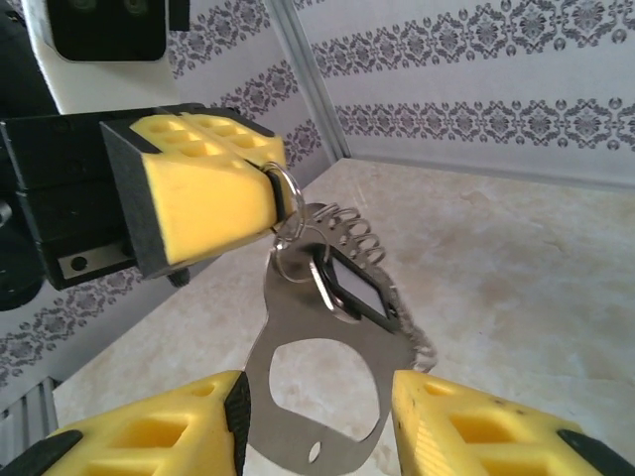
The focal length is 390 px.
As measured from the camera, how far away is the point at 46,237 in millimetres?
145

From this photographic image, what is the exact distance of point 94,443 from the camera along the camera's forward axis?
6.0 centimetres

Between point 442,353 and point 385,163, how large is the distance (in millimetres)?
465

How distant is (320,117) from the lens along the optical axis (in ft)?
2.86

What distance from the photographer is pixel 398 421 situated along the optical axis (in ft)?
0.29

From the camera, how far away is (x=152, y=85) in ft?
0.53

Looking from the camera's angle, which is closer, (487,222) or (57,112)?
(57,112)

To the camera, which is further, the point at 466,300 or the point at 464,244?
the point at 464,244

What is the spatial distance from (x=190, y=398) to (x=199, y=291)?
647 millimetres

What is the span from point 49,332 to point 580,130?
0.87m

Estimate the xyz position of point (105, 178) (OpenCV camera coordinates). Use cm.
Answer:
(-8.3, -2.5, 15.3)

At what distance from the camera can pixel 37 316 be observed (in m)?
0.64

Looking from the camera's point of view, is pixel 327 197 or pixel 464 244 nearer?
pixel 464 244

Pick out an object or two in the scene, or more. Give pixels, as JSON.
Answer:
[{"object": "key", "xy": [352, 286]}, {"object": "keyring", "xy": [273, 317]}]

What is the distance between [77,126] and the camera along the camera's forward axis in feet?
0.46

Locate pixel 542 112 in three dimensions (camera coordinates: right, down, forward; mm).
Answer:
(310, -179, 534)

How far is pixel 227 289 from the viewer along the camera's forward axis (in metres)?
0.66

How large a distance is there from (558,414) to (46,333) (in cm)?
73.5
